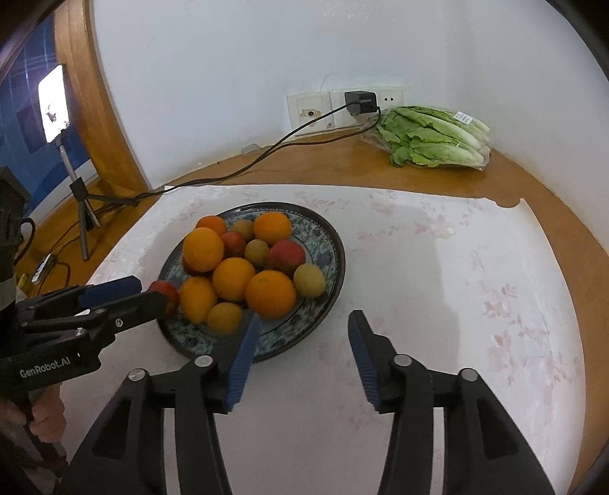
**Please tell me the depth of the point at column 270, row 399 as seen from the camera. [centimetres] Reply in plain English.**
13.4 cm, roughly.

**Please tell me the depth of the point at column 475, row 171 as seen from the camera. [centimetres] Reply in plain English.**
29.5 cm, roughly.

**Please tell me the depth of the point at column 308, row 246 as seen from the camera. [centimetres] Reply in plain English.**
21.3 cm, roughly.

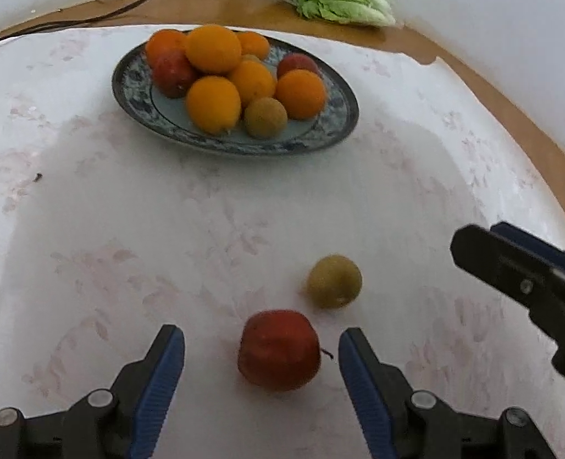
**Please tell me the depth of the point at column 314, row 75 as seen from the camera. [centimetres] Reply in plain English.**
21.2 cm, roughly.

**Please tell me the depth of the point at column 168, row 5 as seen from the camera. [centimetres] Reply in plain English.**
34.9 cm, roughly.

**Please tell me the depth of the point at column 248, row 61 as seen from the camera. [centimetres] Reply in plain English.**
20.2 cm, roughly.

